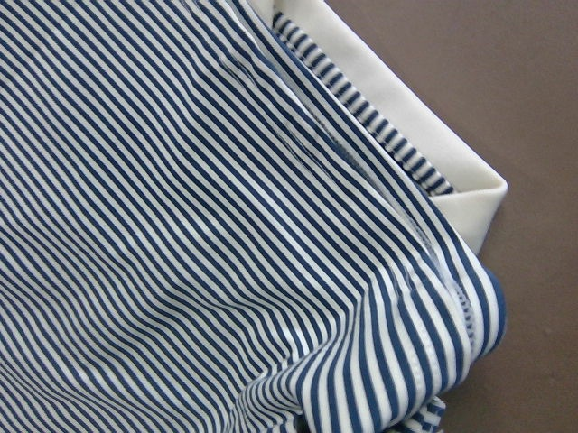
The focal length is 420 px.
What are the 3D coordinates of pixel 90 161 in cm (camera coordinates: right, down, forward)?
(-11.4, -3.1, 23.9)

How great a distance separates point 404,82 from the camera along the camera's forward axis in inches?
8.58

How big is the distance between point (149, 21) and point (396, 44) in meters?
0.135

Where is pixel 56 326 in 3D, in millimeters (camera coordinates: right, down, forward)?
(-138, 66, 246)

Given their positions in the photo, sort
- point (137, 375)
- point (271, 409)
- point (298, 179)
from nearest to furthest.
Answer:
point (271, 409), point (298, 179), point (137, 375)

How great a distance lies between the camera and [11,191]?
245 mm

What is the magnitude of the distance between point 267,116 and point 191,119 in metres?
0.041

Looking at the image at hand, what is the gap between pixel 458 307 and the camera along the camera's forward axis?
18.4 cm

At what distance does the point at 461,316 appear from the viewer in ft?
0.596

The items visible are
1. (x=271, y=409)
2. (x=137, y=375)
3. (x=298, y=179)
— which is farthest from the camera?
(x=137, y=375)

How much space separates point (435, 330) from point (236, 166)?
0.415ft

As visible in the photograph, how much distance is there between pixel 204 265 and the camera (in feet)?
0.744

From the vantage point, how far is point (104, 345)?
9.51 inches

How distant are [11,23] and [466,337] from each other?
297mm

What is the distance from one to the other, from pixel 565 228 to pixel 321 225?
0.400 feet

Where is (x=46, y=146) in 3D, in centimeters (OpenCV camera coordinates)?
(-14.1, -4.0, 24.2)

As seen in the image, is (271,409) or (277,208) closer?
(271,409)

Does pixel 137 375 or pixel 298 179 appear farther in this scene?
pixel 137 375

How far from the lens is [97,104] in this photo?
0.236 meters

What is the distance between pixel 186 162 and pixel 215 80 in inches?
1.82

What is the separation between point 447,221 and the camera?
8.07 inches

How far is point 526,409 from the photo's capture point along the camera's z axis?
215mm
